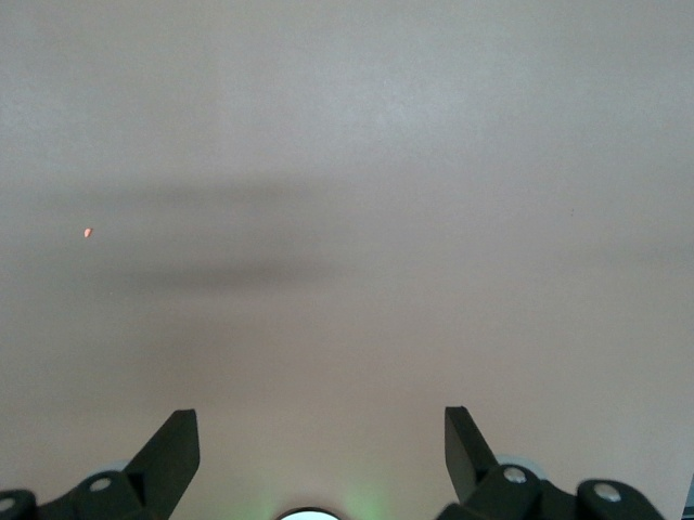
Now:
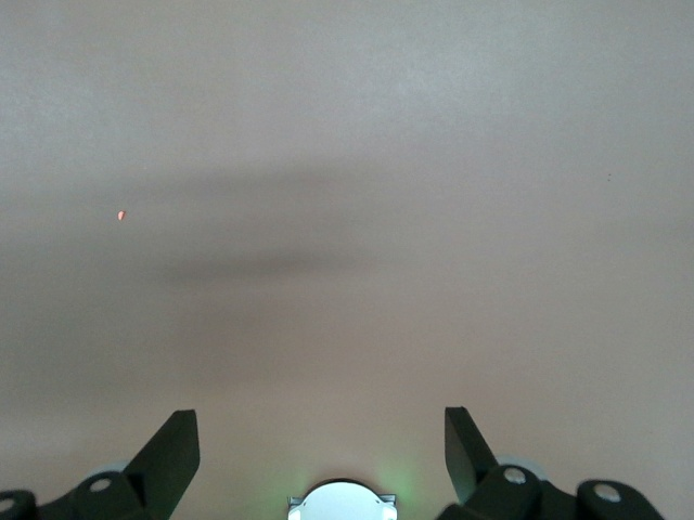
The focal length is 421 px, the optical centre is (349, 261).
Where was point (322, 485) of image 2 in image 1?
[290, 514]
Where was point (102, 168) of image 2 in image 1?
[70, 183]
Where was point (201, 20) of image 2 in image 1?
[184, 40]
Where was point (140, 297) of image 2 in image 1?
[103, 318]
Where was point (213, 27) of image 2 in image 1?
[196, 48]
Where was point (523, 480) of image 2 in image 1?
on the gripper
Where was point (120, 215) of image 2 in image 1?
[87, 232]
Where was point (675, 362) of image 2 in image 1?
[628, 387]
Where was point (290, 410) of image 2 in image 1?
[257, 436]
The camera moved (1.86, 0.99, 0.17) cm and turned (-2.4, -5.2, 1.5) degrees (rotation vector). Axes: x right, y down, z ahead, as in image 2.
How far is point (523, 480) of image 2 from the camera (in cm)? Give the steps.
Same point in image 1: it moves with the camera, so can't triangulate
Estimated depth ~ 10.1 cm
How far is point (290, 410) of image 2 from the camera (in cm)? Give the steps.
Same point in image 1: (257, 436)
Lens distortion: small
Corrected for the turn = (257, 436) rotated by (2.4, 5.2, -1.5) degrees = (302, 415)
Shift in x = 302 - 290 = 12 px
Pixels from centre = 302 - 349 = -47 px
Depth = (focal length * move right - pixels from centre * move ahead) / shift = (421 * 1.86 - (-47) * 0.17) / 12 = (783.06 - (-7.99)) / 12 = 791.05 / 12 = 65.9 cm
